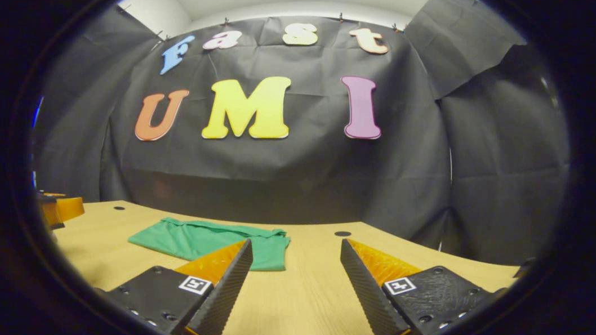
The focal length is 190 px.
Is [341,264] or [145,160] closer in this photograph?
[341,264]

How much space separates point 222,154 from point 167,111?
0.41m

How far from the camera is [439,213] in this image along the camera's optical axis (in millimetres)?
584

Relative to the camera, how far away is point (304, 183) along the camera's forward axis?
638 millimetres

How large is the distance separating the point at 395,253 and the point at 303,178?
0.41 meters

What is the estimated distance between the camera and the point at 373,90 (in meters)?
0.66

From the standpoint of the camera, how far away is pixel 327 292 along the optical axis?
223 millimetres

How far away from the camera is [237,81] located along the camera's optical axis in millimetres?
680

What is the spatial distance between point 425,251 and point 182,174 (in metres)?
0.84

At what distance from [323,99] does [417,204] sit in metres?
0.62

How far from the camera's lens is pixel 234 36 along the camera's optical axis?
0.74 metres

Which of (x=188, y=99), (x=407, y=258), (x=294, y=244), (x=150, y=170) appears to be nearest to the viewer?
(x=407, y=258)

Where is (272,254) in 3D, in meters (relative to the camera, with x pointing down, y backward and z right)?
(0.221, -0.355, -0.056)

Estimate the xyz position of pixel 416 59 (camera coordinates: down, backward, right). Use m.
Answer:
(-0.719, -0.695, 0.701)

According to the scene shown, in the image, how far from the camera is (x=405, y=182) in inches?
25.11

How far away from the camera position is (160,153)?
59.4 centimetres

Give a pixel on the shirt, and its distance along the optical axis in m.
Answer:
(201, 240), 0.382 m
